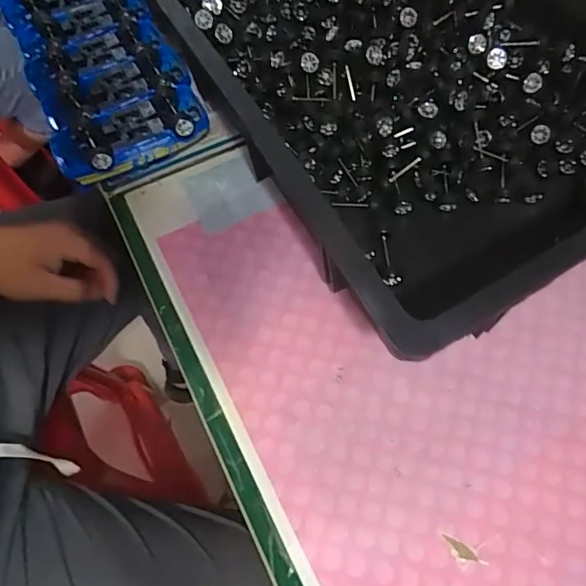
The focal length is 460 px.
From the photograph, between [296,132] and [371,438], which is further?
[296,132]

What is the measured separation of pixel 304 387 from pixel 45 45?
0.425m

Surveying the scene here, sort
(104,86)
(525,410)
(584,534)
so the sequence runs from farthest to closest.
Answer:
(104,86) > (525,410) > (584,534)

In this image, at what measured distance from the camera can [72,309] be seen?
1.773ft

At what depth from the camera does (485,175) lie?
0.384m

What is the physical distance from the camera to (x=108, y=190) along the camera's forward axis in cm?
44.4

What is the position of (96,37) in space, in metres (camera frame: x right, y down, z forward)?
(-0.191, -0.253, 0.481)

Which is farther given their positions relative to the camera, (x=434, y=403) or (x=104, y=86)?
(x=104, y=86)

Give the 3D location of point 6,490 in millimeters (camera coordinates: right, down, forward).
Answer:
(-233, 163, 415)

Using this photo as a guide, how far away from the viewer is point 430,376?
330mm

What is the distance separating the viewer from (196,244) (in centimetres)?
40.7

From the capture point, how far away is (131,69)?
0.455m

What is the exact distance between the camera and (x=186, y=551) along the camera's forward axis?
1.420ft

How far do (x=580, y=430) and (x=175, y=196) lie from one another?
38.5 centimetres

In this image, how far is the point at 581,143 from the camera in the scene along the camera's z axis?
0.364m

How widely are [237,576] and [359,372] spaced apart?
0.228 m

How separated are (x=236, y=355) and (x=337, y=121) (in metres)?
0.210

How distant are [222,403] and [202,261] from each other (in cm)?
12.2

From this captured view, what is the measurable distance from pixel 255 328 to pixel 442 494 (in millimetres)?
182

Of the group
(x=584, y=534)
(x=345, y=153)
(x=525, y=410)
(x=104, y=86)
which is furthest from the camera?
(x=104, y=86)

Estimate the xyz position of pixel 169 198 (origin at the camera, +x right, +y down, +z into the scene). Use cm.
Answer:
(-11.1, -8.7, 44.0)

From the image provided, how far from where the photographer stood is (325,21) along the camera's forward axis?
1.426 feet

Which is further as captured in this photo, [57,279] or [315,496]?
[57,279]
